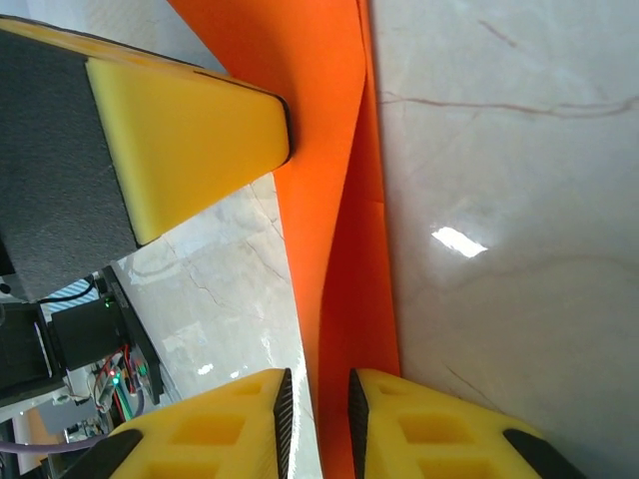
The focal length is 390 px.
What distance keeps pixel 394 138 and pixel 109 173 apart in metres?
0.054

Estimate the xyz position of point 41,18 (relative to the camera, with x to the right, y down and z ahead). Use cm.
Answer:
(-27.1, -22.1, 38.6)

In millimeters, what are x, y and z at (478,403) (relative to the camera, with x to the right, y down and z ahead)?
(30, 30, 72)

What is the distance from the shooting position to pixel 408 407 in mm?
70

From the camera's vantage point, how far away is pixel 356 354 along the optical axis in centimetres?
9.0

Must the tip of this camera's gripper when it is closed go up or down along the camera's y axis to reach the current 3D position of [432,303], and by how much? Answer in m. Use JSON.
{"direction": "up", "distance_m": 0.023}

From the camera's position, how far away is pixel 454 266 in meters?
0.068

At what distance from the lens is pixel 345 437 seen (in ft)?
0.317

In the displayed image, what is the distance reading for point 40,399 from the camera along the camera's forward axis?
0.345 meters

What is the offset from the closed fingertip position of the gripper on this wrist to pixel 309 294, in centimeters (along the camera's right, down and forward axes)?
(-0.3, -2.2, 0.6)

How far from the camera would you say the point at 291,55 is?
8.6 centimetres

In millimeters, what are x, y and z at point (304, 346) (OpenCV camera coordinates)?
(-3, 28, 104)

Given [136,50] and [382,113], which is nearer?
[382,113]

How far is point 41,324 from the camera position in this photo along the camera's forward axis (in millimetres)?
362

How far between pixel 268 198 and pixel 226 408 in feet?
0.202

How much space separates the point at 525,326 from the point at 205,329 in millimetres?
172

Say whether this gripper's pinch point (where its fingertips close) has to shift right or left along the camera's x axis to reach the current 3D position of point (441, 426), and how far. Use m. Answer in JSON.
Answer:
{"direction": "right", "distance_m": 0.021}

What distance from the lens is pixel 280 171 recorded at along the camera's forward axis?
0.330 feet

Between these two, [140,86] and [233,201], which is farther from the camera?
[233,201]

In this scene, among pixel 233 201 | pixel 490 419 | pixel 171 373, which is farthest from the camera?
pixel 171 373

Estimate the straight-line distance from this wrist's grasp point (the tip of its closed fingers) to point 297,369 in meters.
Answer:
0.038

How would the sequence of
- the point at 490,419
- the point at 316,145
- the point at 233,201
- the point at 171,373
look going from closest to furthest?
1. the point at 490,419
2. the point at 316,145
3. the point at 233,201
4. the point at 171,373

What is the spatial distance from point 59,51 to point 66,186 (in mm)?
24

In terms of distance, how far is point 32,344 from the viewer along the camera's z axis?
349mm

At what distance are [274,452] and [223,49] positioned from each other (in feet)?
0.312

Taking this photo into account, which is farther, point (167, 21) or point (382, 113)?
point (167, 21)
